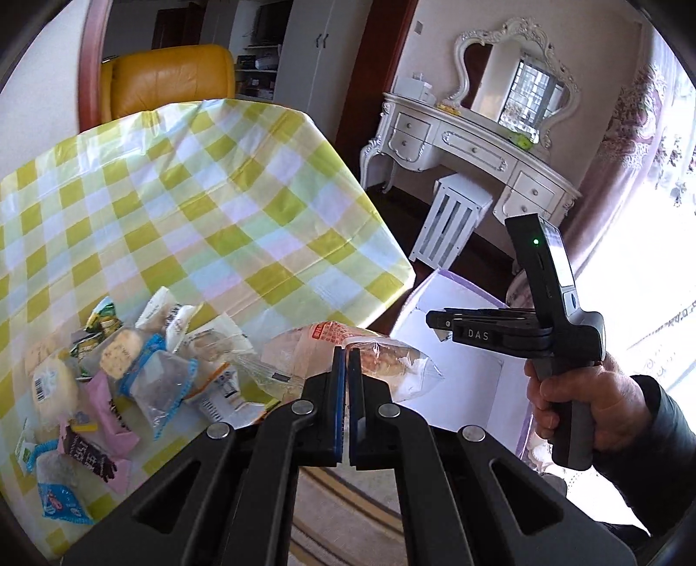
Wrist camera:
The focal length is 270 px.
(1) What's the depth to point (513, 470) in metres?
Solution: 0.048 metres.
(2) Could you figure out which of the checked tablecloth at (195, 209) and the bread packet at (383, 363) is farther away?
Solution: The checked tablecloth.
(3) How far does the bread packet at (383, 363) sit from the checked tablecloth at (195, 209) in metres?
Solution: 0.415 metres.
(4) Judging by depth only, is the white dressing table at (470, 144) nearer to the viewer than point (493, 290)? (Y/N)
Solution: Y.
(5) Point (154, 406) or point (191, 163): which one is farther away from the camera?
Solution: Point (191, 163).
